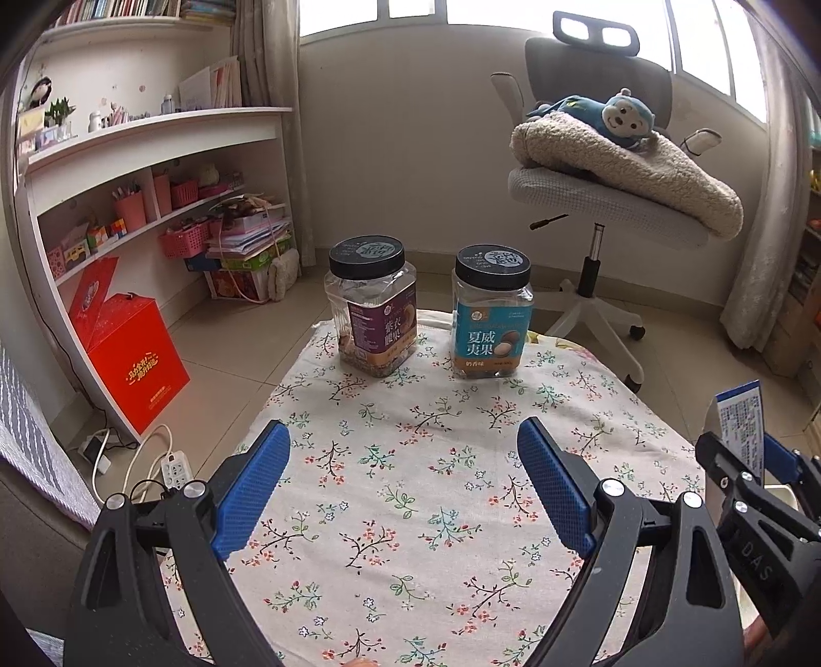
length (the purple-label jar seen at (375, 313)): 188 mm
est. distance the purple-label jar seen at (375, 313) to the teal-label jar seen at (493, 318): 139 mm
the purple-label jar seen at (375, 313) width (real): 114 mm
depth reading for the teal-label jar seen at (493, 318): 363 mm
